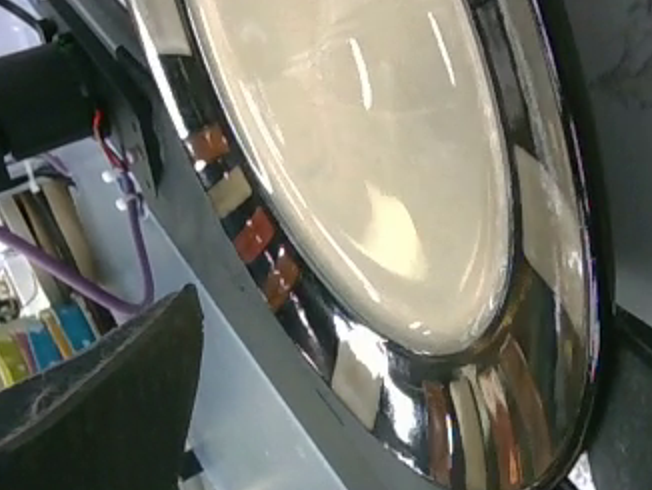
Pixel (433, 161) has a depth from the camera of eighteen centimetres.
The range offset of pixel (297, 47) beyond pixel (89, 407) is twelve centimetres.
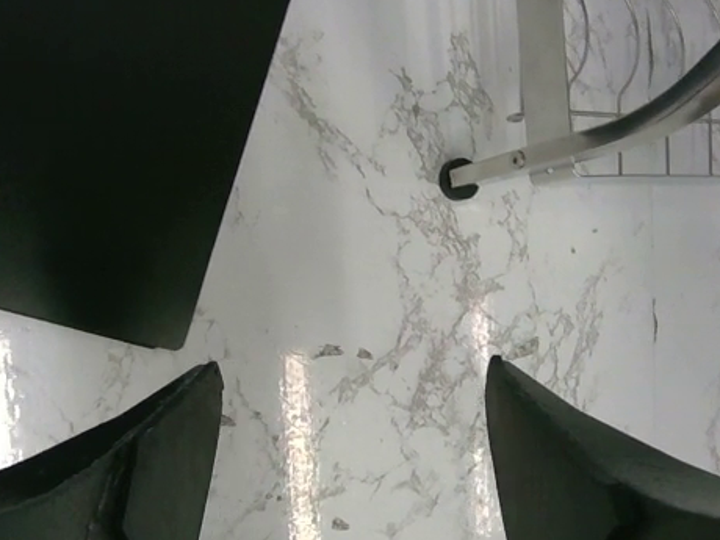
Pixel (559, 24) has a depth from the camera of twenty-eight centimetres.
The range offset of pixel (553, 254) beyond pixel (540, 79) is eight centimetres.
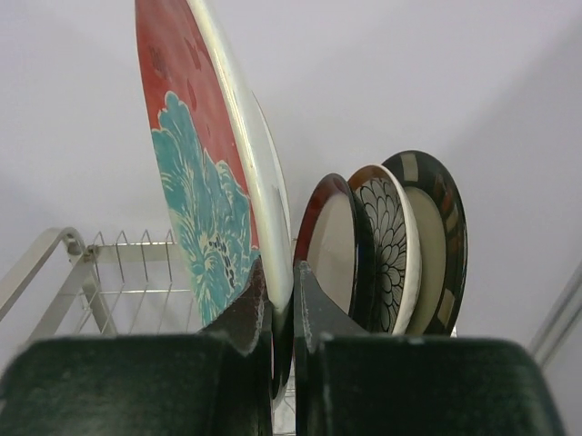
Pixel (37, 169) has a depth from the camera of forty-three centimetres.
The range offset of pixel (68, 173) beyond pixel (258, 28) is eight centimetres.
